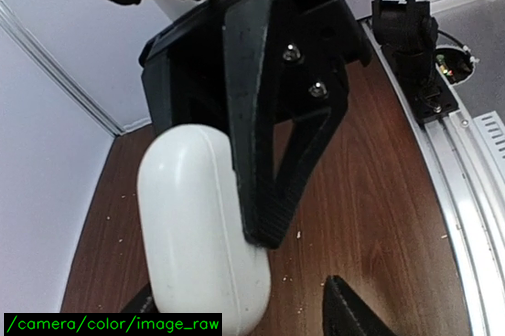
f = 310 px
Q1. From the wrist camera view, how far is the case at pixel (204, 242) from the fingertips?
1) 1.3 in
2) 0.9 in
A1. 1)

